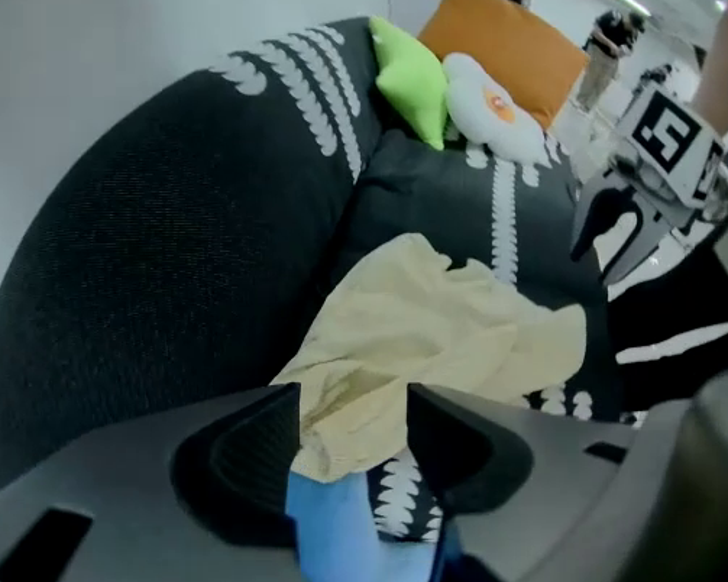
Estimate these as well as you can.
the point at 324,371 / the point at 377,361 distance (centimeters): 6
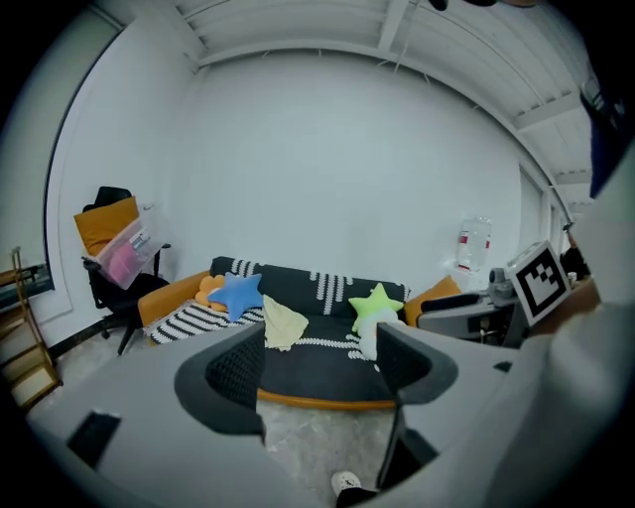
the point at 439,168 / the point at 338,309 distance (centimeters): 138
